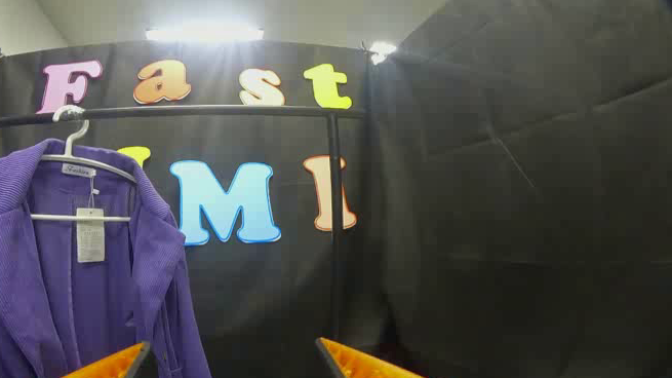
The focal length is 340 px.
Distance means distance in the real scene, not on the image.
What's the length of the vector from point column 165, row 108 to point column 360, row 97? Reply in plain English.
Answer:
The distance separating point column 165, row 108 and point column 360, row 97 is roughly 3.7 ft.
How far does the camera sit from point column 360, row 97? Reply in plain English.
Answer:
From the viewpoint of this photo, point column 360, row 97 is 4.7 ft away.
Measured from the camera, is point column 232, row 235 farther than point column 376, row 107? Answer yes or no.
Answer:
No
Relative to the camera, is point column 457, row 66 nearer than point column 175, row 19? Answer yes or no.
Answer:
Yes
What depth would a depth sensor at the camera report for point column 364, row 222? Reply in plain English.
Answer:
Point column 364, row 222 lies at roughly 4.1 ft from the camera.
Let me know whether point column 165, row 108 is farther from the camera than 2 ft. Answer yes or no.
Answer:
No
